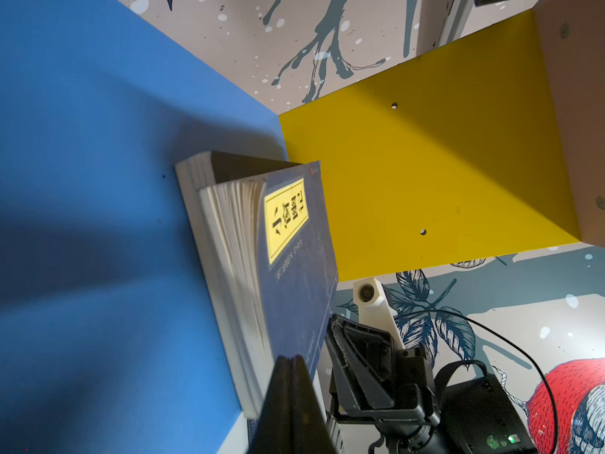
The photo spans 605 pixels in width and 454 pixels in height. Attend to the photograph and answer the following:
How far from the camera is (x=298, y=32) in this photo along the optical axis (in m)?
0.414

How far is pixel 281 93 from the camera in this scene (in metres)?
0.554

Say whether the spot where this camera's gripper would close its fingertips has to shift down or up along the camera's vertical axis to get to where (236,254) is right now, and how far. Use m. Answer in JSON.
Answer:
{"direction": "up", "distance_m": 0.037}

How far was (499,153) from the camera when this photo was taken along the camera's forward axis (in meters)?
0.254

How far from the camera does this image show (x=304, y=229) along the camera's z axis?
7.44 inches

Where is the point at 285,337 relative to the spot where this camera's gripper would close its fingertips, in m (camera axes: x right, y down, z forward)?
(-0.003, 0.005, 0.039)

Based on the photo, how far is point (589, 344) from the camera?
53.3cm

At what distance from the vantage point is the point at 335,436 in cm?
68.2

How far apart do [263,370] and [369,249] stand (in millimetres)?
199

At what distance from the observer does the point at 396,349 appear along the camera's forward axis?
10.89 inches

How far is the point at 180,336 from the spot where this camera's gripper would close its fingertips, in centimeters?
5.0

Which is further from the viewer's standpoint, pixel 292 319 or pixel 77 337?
pixel 292 319

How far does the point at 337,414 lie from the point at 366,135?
0.906 ft

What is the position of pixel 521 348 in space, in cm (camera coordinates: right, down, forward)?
(45.5, 23.6, 56.8)

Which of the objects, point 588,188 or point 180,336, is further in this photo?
point 588,188

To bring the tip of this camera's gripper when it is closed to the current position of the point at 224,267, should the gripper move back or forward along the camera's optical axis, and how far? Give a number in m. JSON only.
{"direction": "forward", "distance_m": 0.021}

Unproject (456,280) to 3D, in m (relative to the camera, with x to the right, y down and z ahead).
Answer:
(0.346, 0.113, 0.604)

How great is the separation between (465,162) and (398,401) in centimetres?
21.7

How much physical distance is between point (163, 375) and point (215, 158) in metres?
0.090

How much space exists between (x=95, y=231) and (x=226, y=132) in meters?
0.117

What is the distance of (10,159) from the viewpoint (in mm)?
67

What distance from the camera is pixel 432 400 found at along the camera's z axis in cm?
23.0

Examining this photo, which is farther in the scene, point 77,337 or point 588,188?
point 588,188

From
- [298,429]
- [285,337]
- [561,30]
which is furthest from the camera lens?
[561,30]

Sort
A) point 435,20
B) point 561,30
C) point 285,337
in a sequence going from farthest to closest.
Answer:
point 435,20 → point 561,30 → point 285,337

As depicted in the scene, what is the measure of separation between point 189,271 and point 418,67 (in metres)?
0.279

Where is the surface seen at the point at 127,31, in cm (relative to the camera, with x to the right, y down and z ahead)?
(-8.2, -8.6, 11.3)
